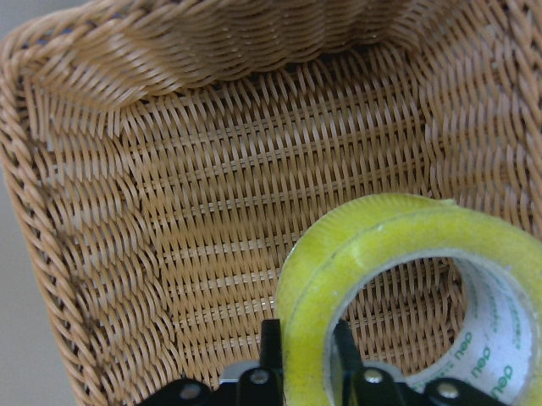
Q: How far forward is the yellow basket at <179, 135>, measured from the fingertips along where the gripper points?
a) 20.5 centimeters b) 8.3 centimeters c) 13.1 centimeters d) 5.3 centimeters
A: b
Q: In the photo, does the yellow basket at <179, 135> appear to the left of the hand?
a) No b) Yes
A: b
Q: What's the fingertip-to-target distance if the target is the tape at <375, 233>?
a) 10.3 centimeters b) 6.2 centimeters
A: b
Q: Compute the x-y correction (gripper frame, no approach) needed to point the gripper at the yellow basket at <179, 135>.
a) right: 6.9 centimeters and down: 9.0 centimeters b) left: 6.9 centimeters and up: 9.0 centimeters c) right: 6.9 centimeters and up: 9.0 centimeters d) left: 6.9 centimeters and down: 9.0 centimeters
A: b
